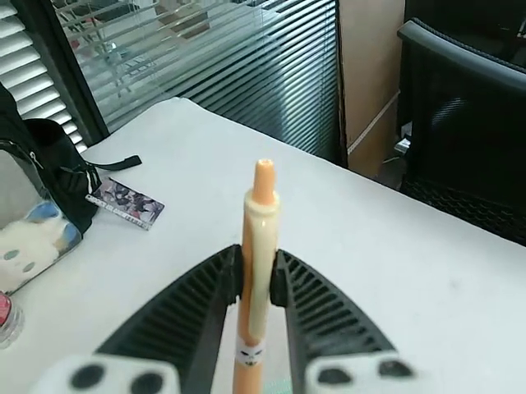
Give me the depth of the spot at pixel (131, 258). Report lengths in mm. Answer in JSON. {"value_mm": 502}
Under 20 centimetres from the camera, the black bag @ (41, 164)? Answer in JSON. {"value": false}
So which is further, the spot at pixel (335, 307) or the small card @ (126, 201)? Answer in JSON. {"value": "small card @ (126, 201)"}
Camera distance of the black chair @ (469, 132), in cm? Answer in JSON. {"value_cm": 56.1}
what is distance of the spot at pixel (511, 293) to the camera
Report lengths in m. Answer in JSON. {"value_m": 0.428}
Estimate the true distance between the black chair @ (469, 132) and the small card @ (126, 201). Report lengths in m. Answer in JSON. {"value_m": 0.519}
